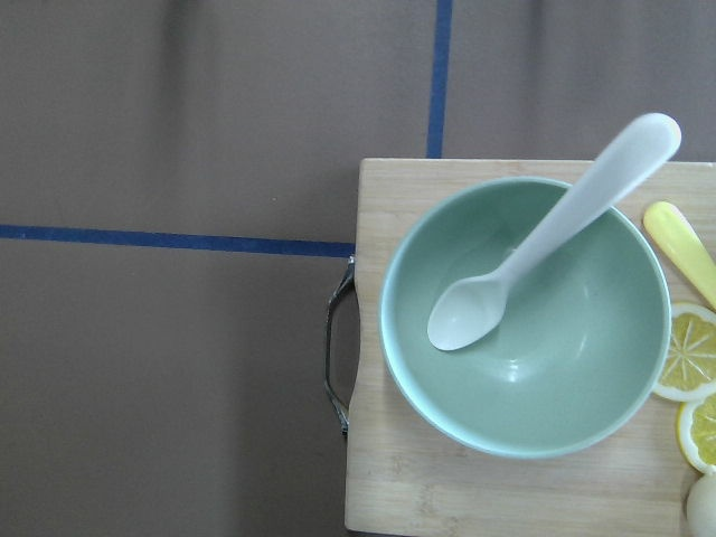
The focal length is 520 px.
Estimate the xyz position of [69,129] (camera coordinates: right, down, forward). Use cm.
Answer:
(-20.8, -9.9, 37.1)

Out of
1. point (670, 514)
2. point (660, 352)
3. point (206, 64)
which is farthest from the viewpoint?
point (206, 64)

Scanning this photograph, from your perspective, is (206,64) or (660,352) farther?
(206,64)

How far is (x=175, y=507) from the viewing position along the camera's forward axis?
0.362 m

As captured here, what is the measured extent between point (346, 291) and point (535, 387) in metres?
0.133

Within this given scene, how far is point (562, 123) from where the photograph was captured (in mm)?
334

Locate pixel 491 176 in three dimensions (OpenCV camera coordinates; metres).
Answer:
(0.083, -0.057, 0.325)

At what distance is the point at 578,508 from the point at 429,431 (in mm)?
102

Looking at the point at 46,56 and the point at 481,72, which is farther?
the point at 46,56

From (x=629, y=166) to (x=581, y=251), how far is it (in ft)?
0.203

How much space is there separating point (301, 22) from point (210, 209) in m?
0.142

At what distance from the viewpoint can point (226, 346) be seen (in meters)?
0.359

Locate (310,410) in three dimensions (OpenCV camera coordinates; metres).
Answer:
(-0.033, 0.097, 0.352)

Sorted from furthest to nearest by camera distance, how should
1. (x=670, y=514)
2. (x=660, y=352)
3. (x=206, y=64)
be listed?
(x=206, y=64)
(x=670, y=514)
(x=660, y=352)

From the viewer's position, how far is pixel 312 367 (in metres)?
0.352

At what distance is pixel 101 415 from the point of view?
0.368m

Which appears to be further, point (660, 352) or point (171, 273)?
point (171, 273)

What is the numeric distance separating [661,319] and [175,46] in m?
0.347

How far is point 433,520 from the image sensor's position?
0.325m

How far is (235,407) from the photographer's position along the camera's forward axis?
35.8 cm

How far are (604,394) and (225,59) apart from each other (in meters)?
0.315

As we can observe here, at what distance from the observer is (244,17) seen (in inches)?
14.09

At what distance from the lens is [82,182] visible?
14.57 inches
